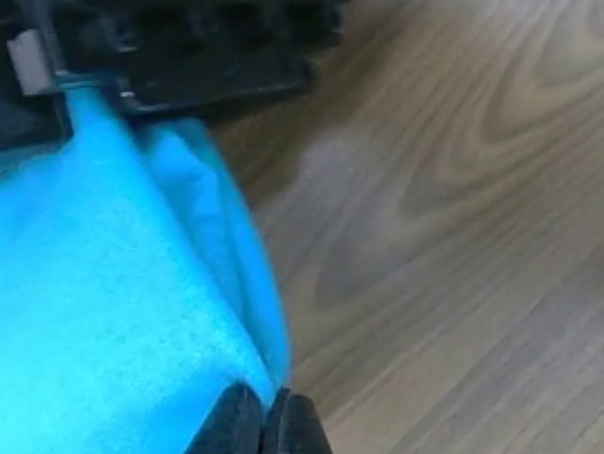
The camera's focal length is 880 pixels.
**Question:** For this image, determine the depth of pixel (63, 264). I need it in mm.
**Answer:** Close to 192 millimeters.

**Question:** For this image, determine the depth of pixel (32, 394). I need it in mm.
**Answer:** Close to 195 millimeters.

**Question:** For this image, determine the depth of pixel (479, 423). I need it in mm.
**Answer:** Close to 238 millimeters.

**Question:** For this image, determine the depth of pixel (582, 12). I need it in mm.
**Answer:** Close to 245 millimeters.

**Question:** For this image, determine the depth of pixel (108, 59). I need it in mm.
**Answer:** Close to 145 millimeters.

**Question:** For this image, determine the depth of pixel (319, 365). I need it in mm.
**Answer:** Close to 240 millimeters.

